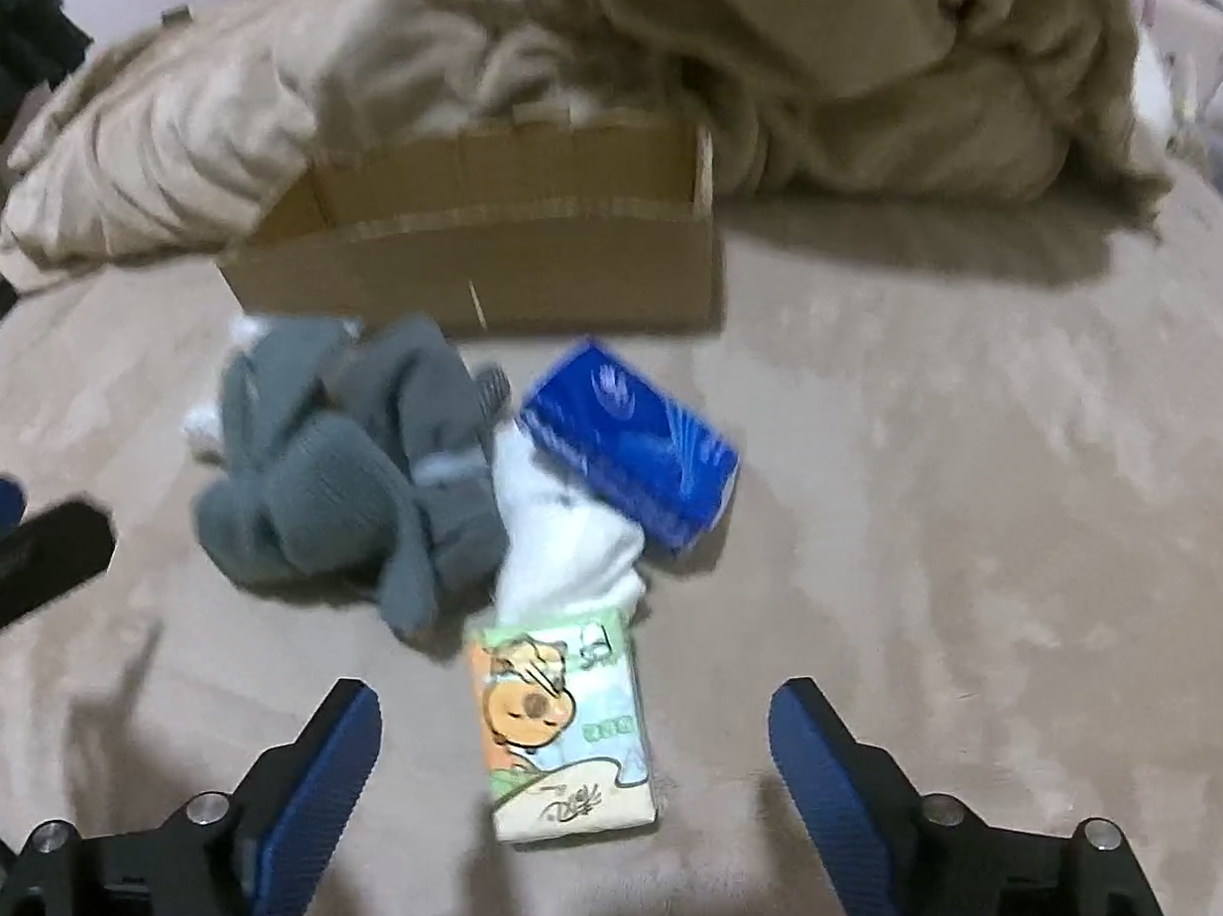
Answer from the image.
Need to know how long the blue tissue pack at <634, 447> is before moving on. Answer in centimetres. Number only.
7.5
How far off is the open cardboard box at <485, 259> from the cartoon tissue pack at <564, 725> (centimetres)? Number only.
20.2
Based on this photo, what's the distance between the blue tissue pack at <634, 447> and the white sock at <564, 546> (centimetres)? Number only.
4.0
